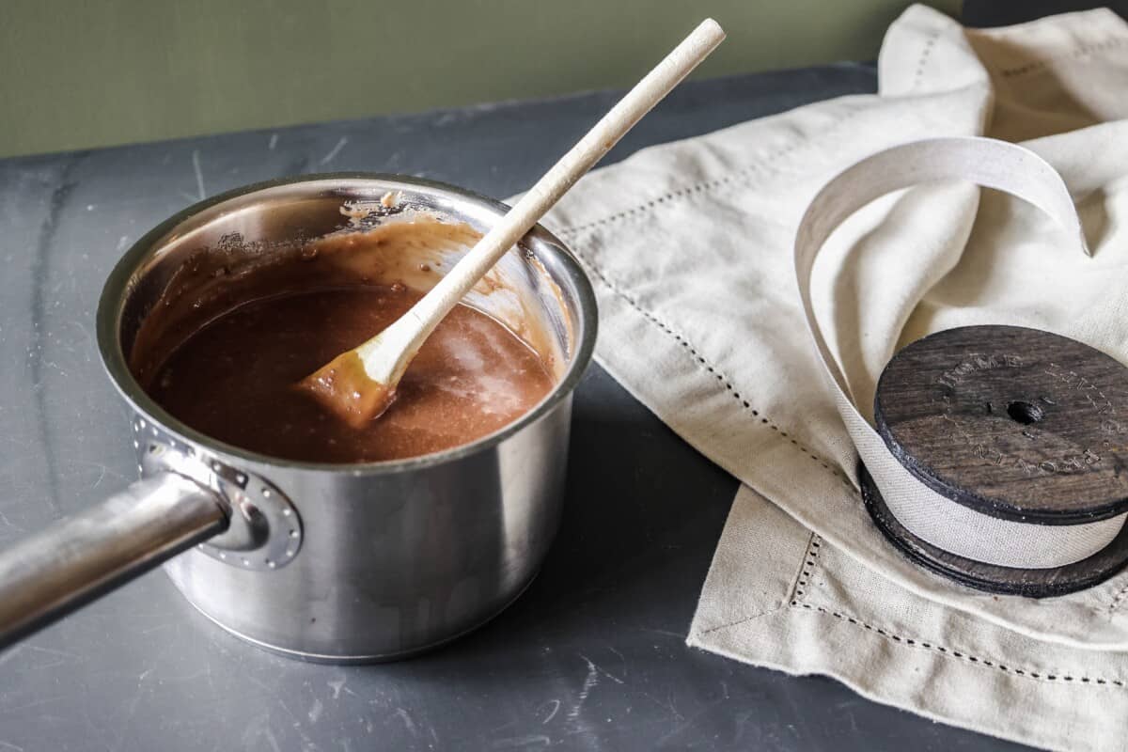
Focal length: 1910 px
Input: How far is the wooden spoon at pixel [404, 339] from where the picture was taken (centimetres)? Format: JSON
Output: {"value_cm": 67.0}
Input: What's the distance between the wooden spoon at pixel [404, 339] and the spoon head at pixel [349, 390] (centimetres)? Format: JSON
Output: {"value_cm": 2.6}
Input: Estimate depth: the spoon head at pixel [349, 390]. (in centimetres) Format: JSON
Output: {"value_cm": 67.0}
